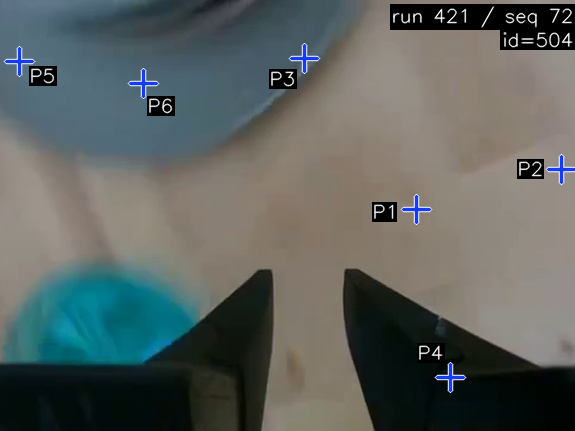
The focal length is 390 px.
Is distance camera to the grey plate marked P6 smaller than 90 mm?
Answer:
nope
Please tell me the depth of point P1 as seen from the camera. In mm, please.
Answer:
approximately 183 mm
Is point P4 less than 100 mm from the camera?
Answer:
yep
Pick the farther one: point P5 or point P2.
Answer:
point P5
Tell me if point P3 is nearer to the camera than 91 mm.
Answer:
nope
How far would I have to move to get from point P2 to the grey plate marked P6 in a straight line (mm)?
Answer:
approximately 199 mm
